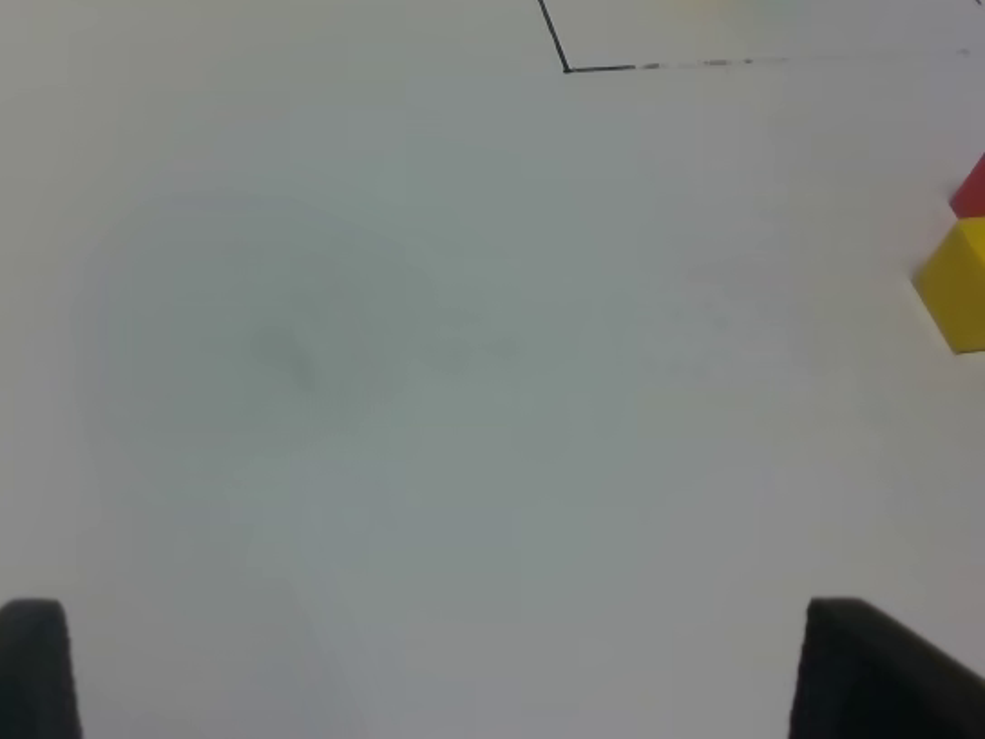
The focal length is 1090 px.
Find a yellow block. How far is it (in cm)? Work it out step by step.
Location: (951, 281)
Edge pixels: (949, 232), (949, 345)
Size in the image = 345 - 232 = 113 px
Physical size ≈ 4.5 cm
Depth = focal length * physical size / size in the image = 1090 * 4.5 / 113 = 43.4 cm
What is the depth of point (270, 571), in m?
0.361
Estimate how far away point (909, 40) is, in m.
0.546
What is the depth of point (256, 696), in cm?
33.8
